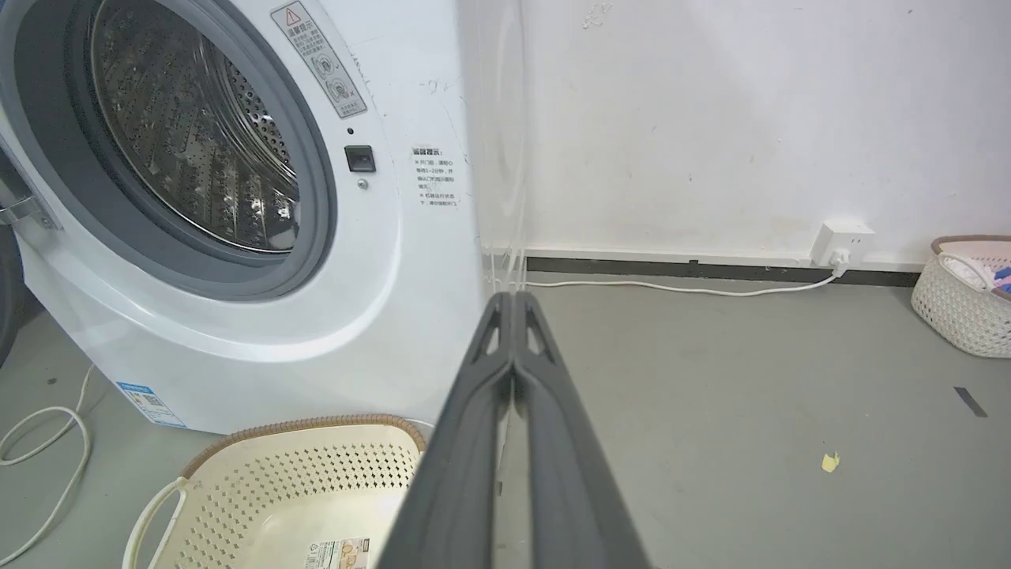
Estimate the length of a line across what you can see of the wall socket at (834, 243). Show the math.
Actual span ≈ 11.2 cm
Opposite edges: (815, 242), (870, 245)
Span in pixels = √((870 - 815)² + (245 - 242)²) = 55 px
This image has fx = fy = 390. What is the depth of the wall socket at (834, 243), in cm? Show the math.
Depth = focal length · actual span / span in pixels = 390 · 11.2 / 55 = 79.4 cm
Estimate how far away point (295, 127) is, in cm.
31.2
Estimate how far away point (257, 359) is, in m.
0.478
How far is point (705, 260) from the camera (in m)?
0.884
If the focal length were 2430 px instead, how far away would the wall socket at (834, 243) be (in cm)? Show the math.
Depth = focal length · actual span / span in pixels = 2430 · 11.2 / 55 = 494.8 cm
